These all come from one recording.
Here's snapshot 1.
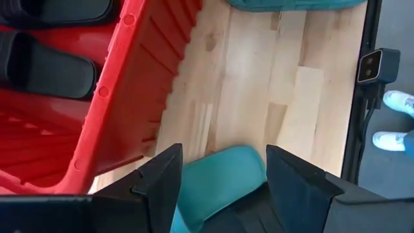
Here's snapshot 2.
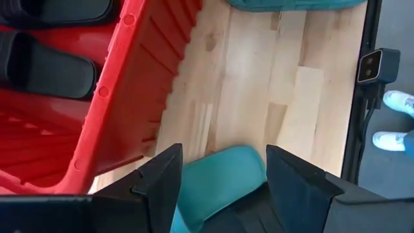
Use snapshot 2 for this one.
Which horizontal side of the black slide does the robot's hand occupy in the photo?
right
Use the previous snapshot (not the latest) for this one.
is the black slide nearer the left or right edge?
left
